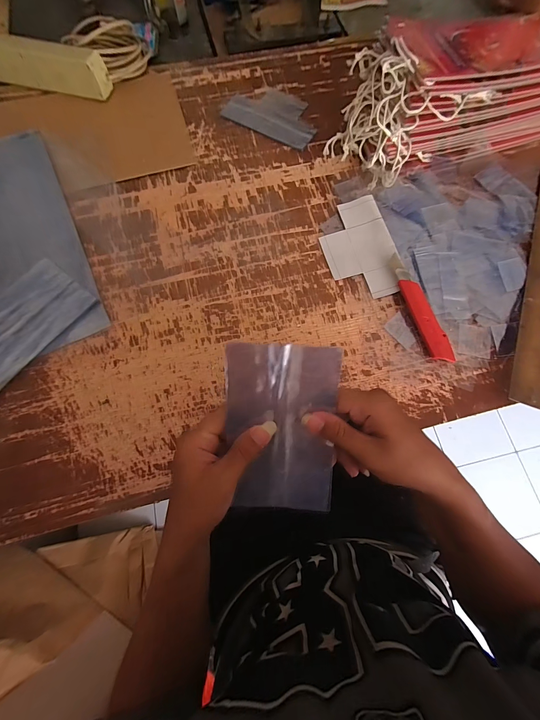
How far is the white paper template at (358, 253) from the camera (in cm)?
44.6
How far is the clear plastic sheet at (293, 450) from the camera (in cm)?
28.9
